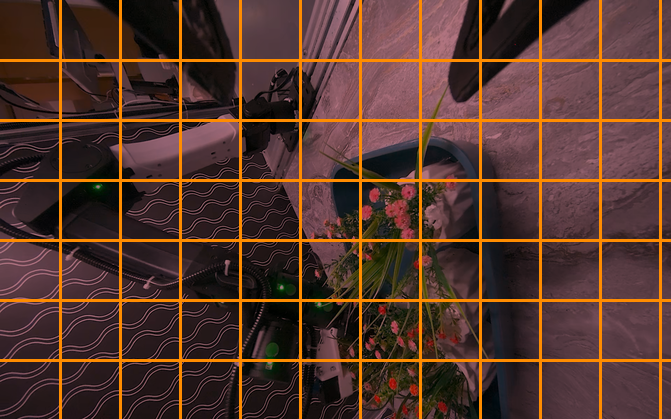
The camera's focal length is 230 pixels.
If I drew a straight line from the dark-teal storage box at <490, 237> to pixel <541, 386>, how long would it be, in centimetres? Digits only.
22.4
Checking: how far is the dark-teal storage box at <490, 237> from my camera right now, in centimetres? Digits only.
22.3
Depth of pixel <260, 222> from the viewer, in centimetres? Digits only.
73.8
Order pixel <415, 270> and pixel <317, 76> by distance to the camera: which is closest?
pixel <415, 270>
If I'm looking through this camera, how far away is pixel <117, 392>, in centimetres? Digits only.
48.9
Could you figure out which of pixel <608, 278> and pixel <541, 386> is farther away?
pixel <541, 386>
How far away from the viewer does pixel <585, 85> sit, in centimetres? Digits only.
18.7
